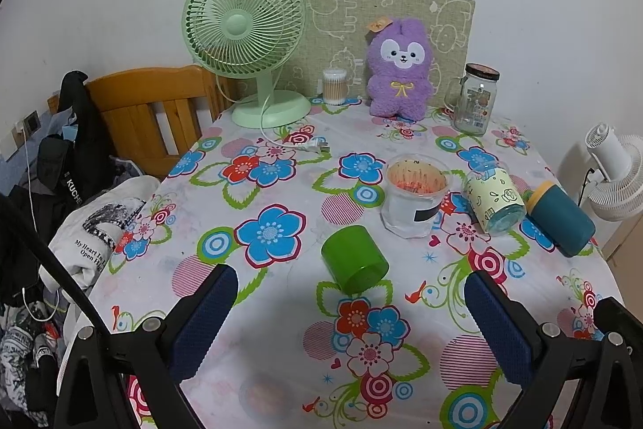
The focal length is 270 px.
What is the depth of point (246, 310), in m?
0.234
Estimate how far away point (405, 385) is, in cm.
18.5
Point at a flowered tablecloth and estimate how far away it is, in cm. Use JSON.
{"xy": [276, 346], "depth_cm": 21.0}
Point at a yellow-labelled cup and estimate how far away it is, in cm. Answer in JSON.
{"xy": [495, 201], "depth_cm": 28.8}
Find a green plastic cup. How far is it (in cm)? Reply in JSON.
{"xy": [354, 259], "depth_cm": 23.5}
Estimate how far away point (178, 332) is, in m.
0.062
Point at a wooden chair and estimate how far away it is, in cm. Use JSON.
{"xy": [143, 110], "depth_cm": 63.2}
